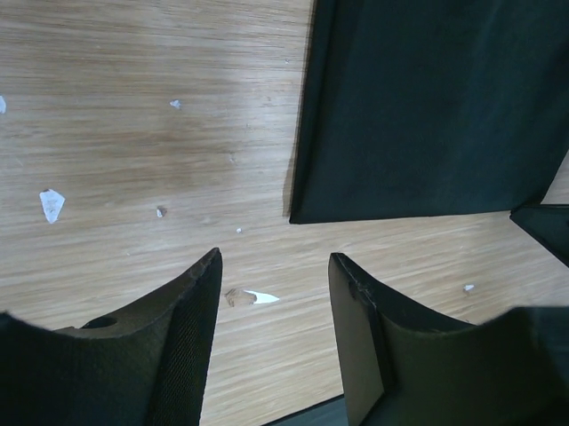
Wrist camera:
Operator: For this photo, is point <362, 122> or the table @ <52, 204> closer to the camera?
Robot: the table @ <52, 204>
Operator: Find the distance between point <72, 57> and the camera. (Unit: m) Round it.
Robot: 0.13 meters
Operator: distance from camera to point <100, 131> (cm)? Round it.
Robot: 15 centimeters
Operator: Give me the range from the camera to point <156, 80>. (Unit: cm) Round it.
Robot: 15 centimeters
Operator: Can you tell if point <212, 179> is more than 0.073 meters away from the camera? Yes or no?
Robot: yes
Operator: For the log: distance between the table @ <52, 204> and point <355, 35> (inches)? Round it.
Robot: 6 inches
